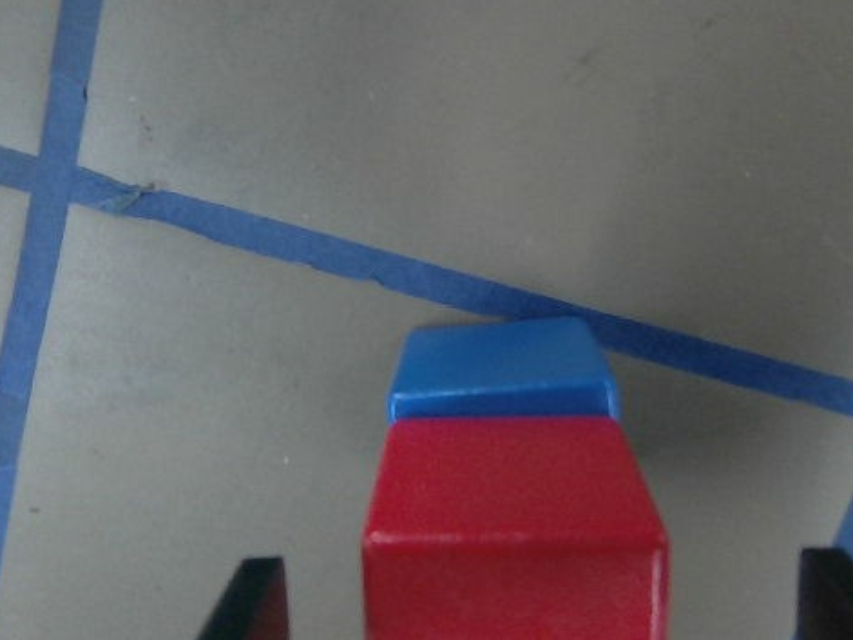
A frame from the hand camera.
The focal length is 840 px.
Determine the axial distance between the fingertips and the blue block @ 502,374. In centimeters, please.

3.0 centimeters.

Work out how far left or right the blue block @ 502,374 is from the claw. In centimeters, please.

Left 0.6 centimeters.

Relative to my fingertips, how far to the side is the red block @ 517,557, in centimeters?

Left 0.5 centimeters.

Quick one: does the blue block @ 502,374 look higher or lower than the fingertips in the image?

Higher.

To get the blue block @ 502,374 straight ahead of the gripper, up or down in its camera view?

Up.

